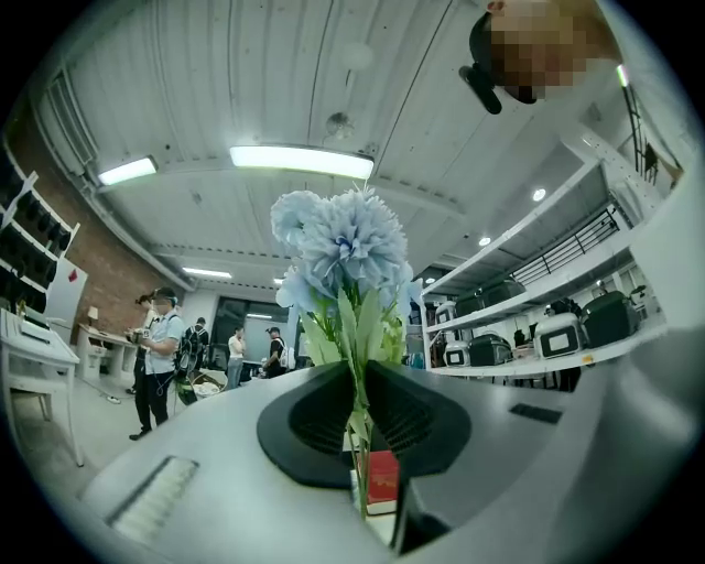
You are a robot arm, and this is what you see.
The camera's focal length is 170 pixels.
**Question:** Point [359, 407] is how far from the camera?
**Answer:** That's 0.10 meters.

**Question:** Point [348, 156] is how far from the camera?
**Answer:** That's 1.14 meters.

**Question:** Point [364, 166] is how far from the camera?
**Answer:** That's 1.22 meters.

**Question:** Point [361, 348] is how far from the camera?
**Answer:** That's 0.10 meters.

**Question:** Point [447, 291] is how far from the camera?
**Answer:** That's 1.83 meters.

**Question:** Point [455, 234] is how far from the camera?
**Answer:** That's 2.24 meters.

